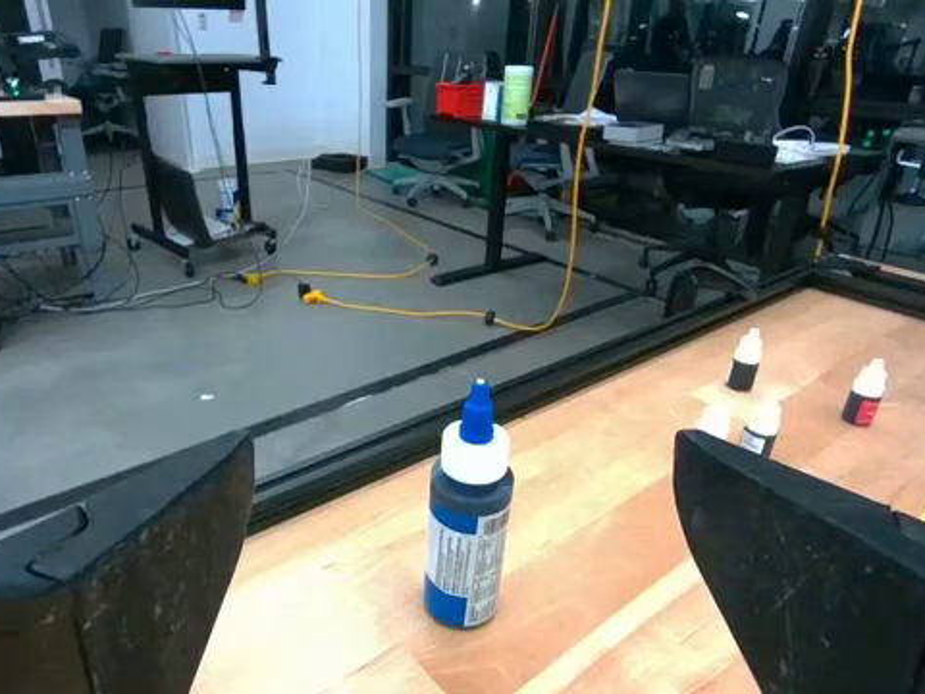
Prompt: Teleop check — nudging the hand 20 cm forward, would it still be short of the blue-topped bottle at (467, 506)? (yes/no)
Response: No.

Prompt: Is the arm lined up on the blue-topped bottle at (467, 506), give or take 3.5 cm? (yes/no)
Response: No.

